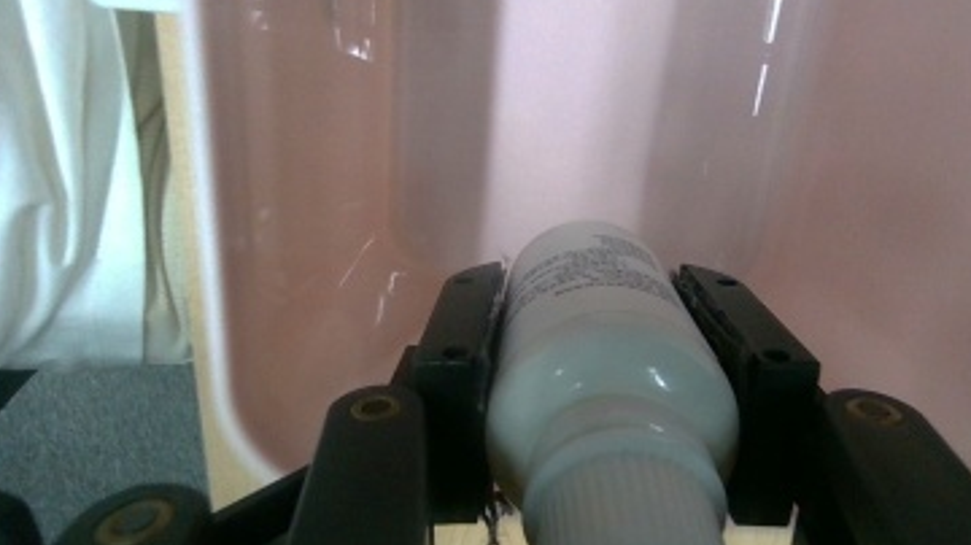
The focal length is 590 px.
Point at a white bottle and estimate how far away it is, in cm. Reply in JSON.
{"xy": [613, 414], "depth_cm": 6.5}
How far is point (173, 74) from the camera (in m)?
0.20
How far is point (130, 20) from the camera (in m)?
0.21
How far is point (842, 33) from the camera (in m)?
0.20
